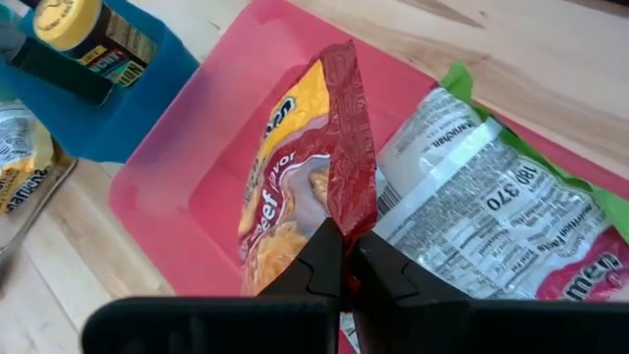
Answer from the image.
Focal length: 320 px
Between pixel x=511, y=34 and the red-and-yellow plastic noodle packet located at x=299, y=187, the more distant from the lens is pixel x=511, y=34.
The real-world distance between the red-and-yellow plastic noodle packet located at x=299, y=187 and pixel x=511, y=34 is approximately 0.206 metres.
The estimated depth of pixel x=281, y=278 from the camera is 0.065 metres.
From where the picture was taken, pixel x=139, y=233 is about 0.237 metres away.
Relative to the camera, pixel x=259, y=19 sits at a depth of 0.229 metres.
Seen from the camera, pixel x=200, y=112 lies further off than pixel x=511, y=269 by about 0.124 metres.
The distance between the camera and pixel x=56, y=206 comes out to 0.334 metres.
